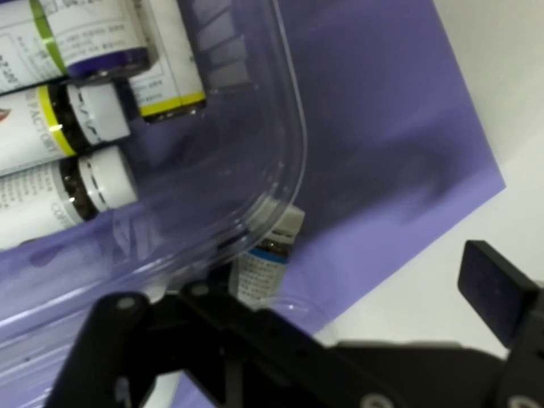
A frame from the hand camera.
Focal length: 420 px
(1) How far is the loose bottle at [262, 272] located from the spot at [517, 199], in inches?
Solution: approx. 6.0 inches
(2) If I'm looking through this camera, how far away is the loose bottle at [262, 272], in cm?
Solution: approx. 16.5 centimeters
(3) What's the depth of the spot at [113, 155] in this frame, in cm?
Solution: approx. 13.9 centimeters
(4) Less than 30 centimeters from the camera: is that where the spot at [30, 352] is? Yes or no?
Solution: yes
